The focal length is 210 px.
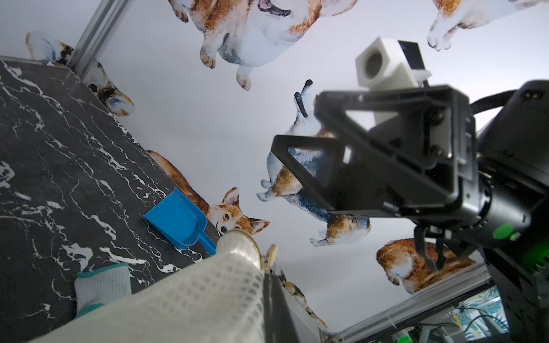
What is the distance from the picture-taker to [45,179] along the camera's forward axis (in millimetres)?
315

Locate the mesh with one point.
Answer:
(197, 309)

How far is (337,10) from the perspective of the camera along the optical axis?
0.450 m

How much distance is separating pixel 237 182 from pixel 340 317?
0.518 meters

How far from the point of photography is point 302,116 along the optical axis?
1.721ft

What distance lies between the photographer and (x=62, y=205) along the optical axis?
316 millimetres

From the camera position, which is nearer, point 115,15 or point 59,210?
point 59,210

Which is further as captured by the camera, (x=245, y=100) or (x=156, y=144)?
(x=156, y=144)

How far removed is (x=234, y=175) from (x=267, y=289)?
1.708 feet

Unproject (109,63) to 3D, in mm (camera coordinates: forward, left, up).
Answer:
(527, 431, 265)

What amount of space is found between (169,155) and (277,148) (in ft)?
1.612

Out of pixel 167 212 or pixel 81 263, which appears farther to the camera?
pixel 167 212

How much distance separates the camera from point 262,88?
1.686 feet

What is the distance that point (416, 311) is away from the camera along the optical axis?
0.602 m

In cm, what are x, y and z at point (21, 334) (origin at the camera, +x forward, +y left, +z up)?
(22.1, 27.3, -16.5)

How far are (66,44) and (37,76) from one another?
0.119m

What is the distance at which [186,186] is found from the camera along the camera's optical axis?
2.018 feet

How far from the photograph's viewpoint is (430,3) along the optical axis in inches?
16.95
